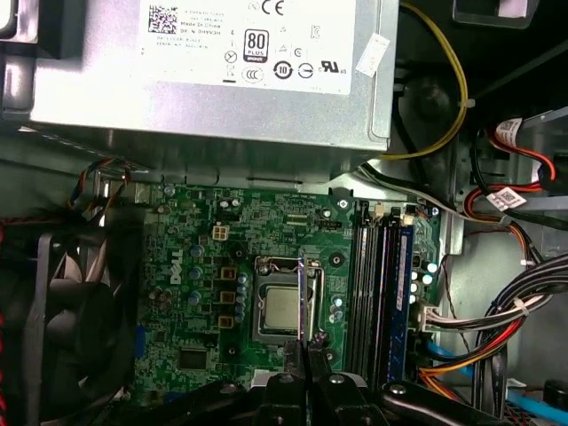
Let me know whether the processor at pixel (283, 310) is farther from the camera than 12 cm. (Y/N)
Y
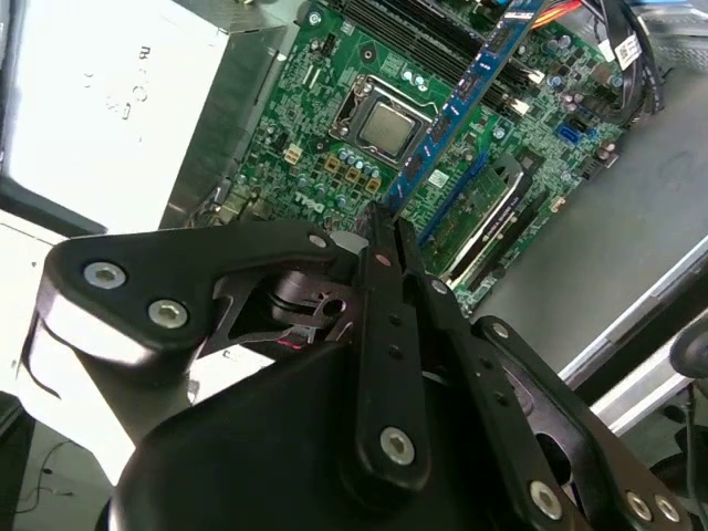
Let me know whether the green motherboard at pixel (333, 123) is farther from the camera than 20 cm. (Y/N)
Y
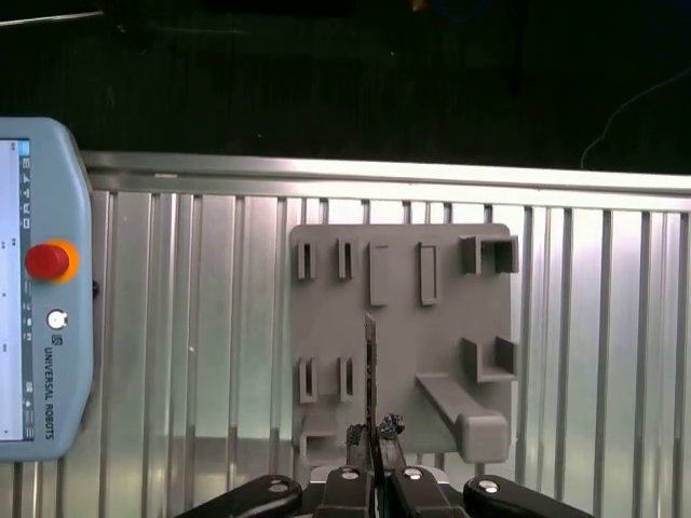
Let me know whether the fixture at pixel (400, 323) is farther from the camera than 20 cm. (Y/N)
Y
